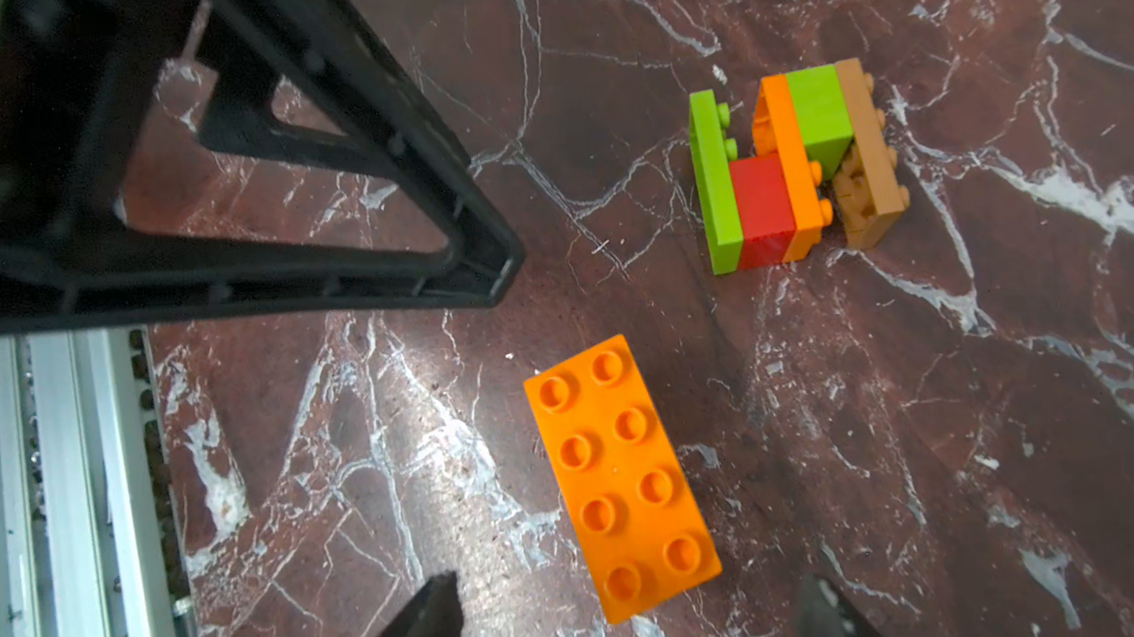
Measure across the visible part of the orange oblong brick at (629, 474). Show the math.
Actual size ≈ 3.2 cm
Edge pixels: (564, 502), (676, 454)
Size in pixels = √((676 − 564)² + (502 − 454)²) = 122 px
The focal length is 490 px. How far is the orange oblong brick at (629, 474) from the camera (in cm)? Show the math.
Depth = focal length × actual size ÷ size in pixels = 490 × 3.2 ÷ 122 = 12.9 cm
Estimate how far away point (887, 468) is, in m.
0.184
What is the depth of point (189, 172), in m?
0.261
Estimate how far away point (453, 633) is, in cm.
9.4
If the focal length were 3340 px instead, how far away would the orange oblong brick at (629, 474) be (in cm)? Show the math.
Depth = focal length × actual size ÷ size in pixels = 3340 × 3.2 ÷ 122 = 87.6 cm
